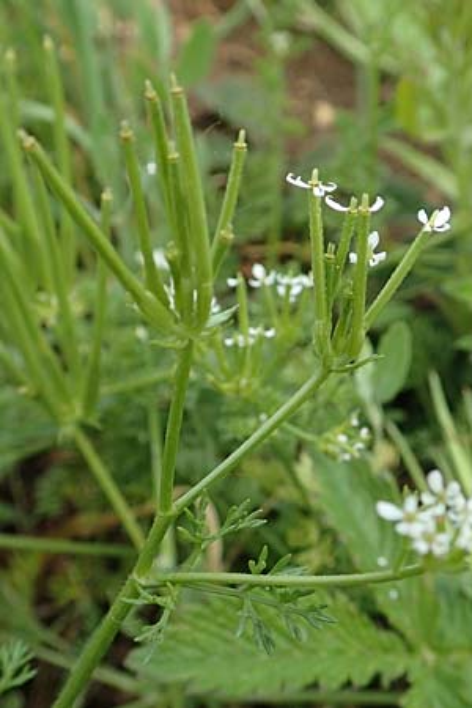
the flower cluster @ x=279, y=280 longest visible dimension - 1.7 centimetres
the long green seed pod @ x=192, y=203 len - 3.9 centimetres
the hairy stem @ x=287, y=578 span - 4.3 centimetres
